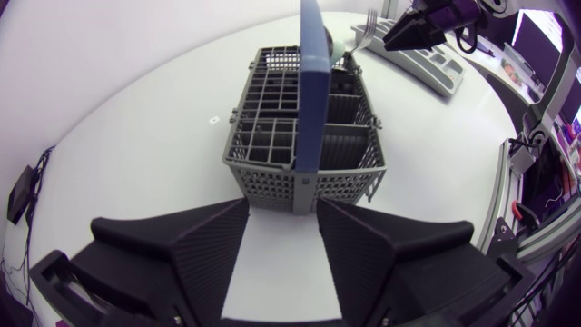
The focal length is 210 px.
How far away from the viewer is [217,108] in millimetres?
397

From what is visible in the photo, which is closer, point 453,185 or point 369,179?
point 369,179

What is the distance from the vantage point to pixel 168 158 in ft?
1.07

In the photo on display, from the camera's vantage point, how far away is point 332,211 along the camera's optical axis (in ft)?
0.28

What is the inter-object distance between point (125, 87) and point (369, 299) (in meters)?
0.73

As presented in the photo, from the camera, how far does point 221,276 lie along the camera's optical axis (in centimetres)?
7.0

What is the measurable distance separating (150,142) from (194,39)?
421mm

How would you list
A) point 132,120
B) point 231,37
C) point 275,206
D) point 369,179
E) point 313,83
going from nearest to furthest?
1. point 313,83
2. point 369,179
3. point 275,206
4. point 132,120
5. point 231,37

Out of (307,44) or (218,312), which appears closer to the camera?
(218,312)

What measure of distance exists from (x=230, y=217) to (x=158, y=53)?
26.31 inches

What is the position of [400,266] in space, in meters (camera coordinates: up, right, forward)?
(-0.029, 0.029, 0.038)

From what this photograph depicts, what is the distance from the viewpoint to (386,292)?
0.131ft

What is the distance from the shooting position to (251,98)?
0.24 m

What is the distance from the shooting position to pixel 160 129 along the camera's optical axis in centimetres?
37.1

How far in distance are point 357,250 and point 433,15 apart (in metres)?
0.35

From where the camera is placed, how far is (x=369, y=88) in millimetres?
421

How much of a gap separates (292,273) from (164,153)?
29.4 centimetres

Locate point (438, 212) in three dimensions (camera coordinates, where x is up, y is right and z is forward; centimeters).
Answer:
(-10.2, 24.7, 24.6)

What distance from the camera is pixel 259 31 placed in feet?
2.08

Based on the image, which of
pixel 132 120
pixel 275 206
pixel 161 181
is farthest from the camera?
pixel 132 120

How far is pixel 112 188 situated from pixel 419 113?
0.65m

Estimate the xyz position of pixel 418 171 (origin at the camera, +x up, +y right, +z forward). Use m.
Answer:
(-0.039, 0.232, 0.292)

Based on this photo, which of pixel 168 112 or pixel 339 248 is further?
pixel 168 112
